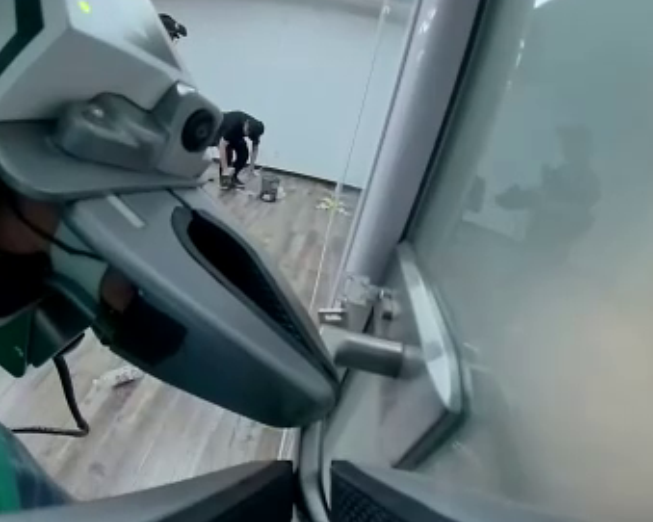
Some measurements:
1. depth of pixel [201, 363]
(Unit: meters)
The camera is 0.091 m from pixel [201, 363].
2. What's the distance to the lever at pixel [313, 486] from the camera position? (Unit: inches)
Maybe 2.8 in.
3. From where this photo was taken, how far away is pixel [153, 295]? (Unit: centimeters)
It's about 8.7 cm away.
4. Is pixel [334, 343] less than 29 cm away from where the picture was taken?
Yes
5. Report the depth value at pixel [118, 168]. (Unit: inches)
The camera is 4.0 in from pixel [118, 168].
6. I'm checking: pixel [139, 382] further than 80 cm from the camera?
Yes
